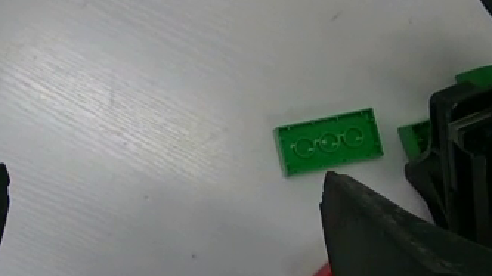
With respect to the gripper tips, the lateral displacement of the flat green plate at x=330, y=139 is 10 cm to the right.
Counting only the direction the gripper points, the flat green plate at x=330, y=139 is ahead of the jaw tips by 14 cm.
